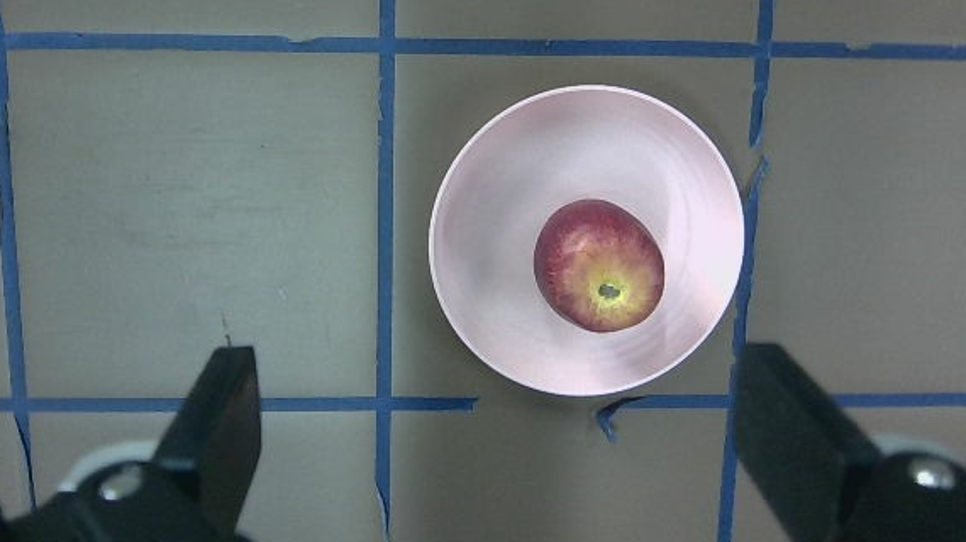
Query: In this photo, is the gripper on the left or the right side of the bowl at column 602, row 141?
Result: Left
Query: Based on this photo, does the end effector appear right of the apple?
Result: No
Query: If the apple were slid to the bowl at column 602, row 141, which way would it move in the image, down or up?
Result: Up
